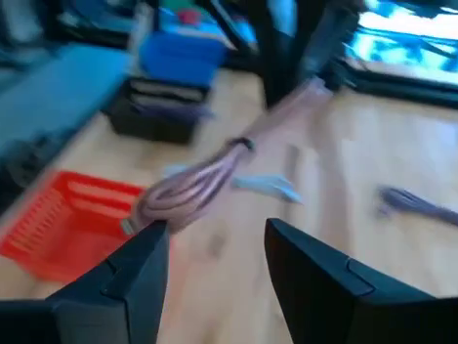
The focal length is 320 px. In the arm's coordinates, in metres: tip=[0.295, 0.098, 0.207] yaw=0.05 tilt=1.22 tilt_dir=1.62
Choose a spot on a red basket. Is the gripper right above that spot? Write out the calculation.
Red basket: at (66, 234)
Spot straight below the gripper: below the image
Error right in the image ≈ -0.150 m
Error up in the image ≈ 0.161 m
Image right, in the arm's axes = (cos(yaw), sin(yaw)) = (cos(0.05), sin(0.05)) = (0.999, 0.050)
Image up, in the arm's axes = (-sin(yaw), cos(yaw)) = (-0.050, 0.999)
Move = error right · image right + error up · image up = -0.150 · (0.999, 0.050) + 0.161 · (-0.050, 0.999) = (-0.158, 0.153) m
Goal = tip + move = (0.295, 0.098) + (-0.158, 0.153) = (0.137, 0.251) m
Length of the move = √((-0.158)² + 0.153²) = 0.220 m
Lined up (within 0.02 m)? 0.220 ≥ 0.02, so no
